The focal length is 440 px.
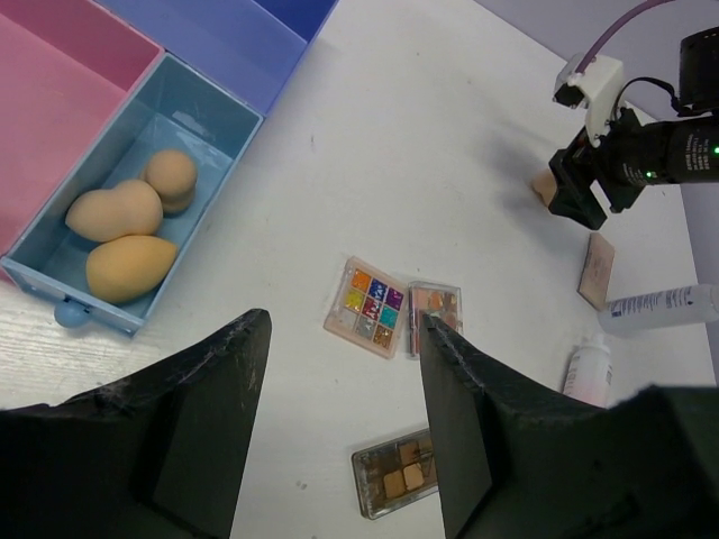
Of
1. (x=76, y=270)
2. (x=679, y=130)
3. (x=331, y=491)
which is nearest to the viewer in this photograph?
(x=76, y=270)

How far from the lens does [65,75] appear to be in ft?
1.03

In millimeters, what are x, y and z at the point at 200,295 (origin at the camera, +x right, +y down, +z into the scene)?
(-120, 17, 332)

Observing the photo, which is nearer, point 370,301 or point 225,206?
point 225,206

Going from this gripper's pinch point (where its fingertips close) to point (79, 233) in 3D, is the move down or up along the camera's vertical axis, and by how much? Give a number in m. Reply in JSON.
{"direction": "up", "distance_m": 0.041}

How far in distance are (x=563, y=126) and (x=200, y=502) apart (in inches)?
27.70

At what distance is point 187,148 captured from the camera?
348 millimetres

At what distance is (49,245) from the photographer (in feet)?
0.88

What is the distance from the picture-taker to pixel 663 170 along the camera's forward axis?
39.1 cm

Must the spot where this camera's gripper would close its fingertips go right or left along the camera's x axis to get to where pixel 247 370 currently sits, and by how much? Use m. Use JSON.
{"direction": "left", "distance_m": 0.026}

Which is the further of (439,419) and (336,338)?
(336,338)

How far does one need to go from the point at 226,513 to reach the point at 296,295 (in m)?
0.27

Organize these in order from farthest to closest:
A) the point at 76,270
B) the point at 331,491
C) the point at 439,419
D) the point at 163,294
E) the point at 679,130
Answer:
the point at 679,130, the point at 331,491, the point at 163,294, the point at 76,270, the point at 439,419

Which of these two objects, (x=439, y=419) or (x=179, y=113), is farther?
(x=179, y=113)

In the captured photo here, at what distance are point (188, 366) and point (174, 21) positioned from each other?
1.246 ft

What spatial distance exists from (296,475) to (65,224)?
0.24m

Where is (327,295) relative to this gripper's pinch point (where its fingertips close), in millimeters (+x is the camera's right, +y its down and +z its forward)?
(-22, 3, 237)

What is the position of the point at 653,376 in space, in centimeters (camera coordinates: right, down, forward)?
(41.5, 14.6, 61.7)

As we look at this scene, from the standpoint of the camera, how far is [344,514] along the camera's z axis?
34.9 cm

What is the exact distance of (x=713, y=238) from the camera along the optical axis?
0.78 metres

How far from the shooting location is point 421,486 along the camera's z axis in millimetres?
384

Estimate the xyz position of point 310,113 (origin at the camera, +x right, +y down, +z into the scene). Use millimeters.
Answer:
(-47, -153, 423)

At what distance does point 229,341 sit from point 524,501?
78 millimetres

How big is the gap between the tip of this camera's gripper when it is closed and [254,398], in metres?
0.04

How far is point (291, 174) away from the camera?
396 millimetres

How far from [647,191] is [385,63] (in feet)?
1.74

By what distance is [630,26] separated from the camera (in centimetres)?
63.9
